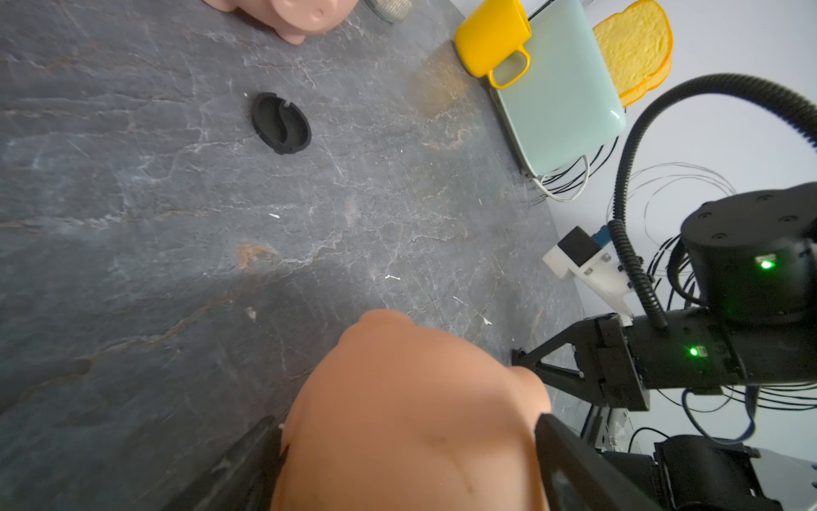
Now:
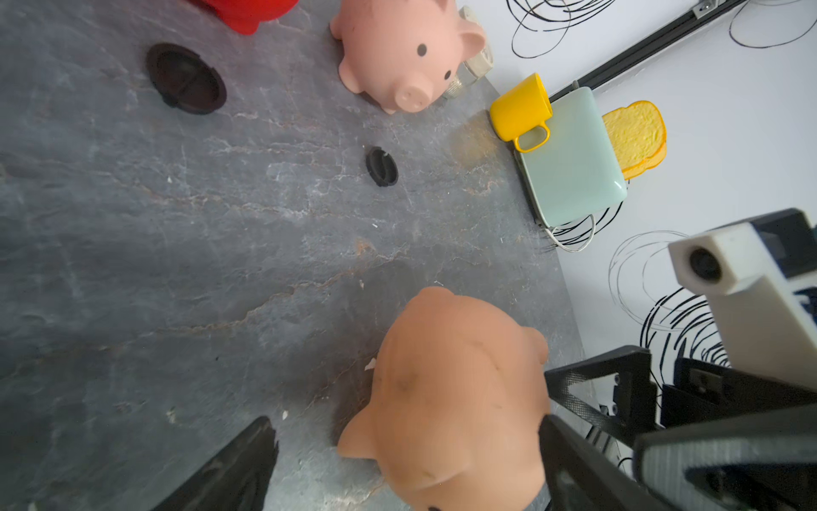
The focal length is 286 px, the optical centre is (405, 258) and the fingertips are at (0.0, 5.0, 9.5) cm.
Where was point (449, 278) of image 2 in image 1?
[408, 267]
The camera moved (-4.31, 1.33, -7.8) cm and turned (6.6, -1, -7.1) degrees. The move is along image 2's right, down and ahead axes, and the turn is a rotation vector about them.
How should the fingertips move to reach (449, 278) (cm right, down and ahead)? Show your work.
In image 1: (408, 267)
Lens distortion: small
With the camera's turn undone = (408, 267) rotated by (-6.6, 1, 7.1) degrees = (410, 301)
Shift in x = 410 - 449 = -39 px
Pixels from centre = 410 - 405 = 5 px
Depth = (focal length * move right - pixels from centre * move ahead) / shift = (286 * (-4.31) - 5 * (-7.8)) / (-39) = (-1232.66 - (-39)) / (-39) = -1193.66 / (-39) = 30.6 cm
Right of the camera = (x - centre x) * depth / focal length = (449 - 405) * 30.6 / 286 = 4.7 cm
Down from the camera = (y - centre y) * depth / focal length = (278 - 258) * 30.6 / 286 = 2.1 cm
From the fingertips = (right, down, depth) - fingertips = (4.7, 2.1, 30.6) - (0.0, 5.0, 9.5) = (4.7, -2.9, 21.1) cm
Would closing now pinch that exact spot? no
